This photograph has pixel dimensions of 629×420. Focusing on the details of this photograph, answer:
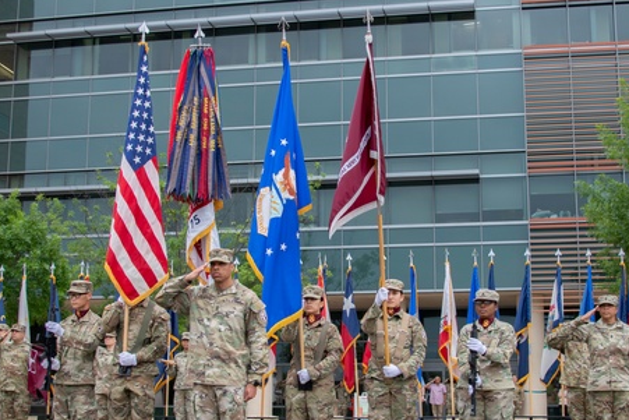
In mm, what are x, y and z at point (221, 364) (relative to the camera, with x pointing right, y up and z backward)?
(-830, -1373, -10213)

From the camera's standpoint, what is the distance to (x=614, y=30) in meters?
36.0

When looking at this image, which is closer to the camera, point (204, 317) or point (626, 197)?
point (204, 317)

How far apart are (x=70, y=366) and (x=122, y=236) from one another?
157 centimetres

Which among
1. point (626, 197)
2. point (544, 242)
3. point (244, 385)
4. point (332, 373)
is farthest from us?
point (544, 242)

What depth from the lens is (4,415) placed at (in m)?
20.1

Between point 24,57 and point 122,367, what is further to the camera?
point 24,57

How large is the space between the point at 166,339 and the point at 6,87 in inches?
1196

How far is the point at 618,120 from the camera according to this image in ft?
115

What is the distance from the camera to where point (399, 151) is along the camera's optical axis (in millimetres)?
36755

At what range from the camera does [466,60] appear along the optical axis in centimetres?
3683

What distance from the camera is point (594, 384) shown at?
13494 millimetres

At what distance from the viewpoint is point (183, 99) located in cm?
1276

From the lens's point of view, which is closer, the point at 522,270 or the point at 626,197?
the point at 626,197

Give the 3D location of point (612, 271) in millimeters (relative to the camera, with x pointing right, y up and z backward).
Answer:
(7438, -1521, -28473)

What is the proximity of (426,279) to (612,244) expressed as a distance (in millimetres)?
9031

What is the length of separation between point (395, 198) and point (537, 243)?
4795 mm

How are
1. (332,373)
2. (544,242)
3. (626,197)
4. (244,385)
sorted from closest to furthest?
(244,385), (332,373), (626,197), (544,242)

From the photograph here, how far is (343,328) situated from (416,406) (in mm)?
12710

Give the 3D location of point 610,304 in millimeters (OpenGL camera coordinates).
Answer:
(3504, -1119, -13558)

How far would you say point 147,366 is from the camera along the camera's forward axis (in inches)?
479

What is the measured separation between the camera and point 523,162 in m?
35.9

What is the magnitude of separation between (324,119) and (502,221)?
6.71 metres
